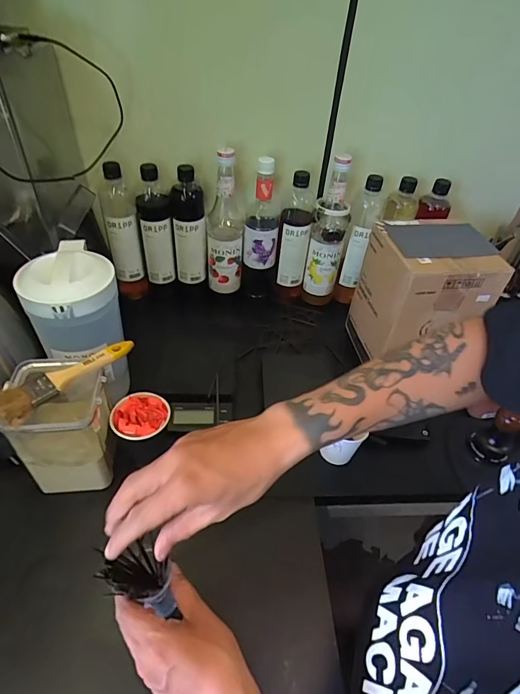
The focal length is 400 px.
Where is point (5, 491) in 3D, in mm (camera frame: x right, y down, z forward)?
(-341, 193, 538)

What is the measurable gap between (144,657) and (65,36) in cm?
81.7

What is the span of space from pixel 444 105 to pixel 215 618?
2.531 ft

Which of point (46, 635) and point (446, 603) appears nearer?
point (446, 603)

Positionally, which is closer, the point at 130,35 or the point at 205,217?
the point at 130,35

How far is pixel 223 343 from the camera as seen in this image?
87.4 cm

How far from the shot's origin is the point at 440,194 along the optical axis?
0.77 metres

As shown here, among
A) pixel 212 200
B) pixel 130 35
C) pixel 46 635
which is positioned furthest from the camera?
pixel 212 200

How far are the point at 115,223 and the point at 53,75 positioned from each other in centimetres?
23.1

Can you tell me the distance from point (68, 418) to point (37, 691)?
0.30m

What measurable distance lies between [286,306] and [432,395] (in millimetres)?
553

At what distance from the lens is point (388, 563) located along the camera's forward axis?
1.39m

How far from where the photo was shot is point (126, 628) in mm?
373

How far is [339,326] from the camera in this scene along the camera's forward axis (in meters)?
0.87

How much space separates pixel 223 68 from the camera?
0.55 meters

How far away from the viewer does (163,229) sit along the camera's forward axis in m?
0.76

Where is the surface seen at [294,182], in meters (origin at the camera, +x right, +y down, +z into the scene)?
(0.063, -0.305, 0.744)

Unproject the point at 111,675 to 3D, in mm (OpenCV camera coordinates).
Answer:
(-160, 353, 433)

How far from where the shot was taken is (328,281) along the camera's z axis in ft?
2.84

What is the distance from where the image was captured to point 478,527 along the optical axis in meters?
0.34

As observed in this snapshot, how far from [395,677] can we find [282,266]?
0.68 metres

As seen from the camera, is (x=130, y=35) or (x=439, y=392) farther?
(x=130, y=35)

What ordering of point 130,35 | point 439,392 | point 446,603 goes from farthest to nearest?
point 130,35 > point 439,392 > point 446,603
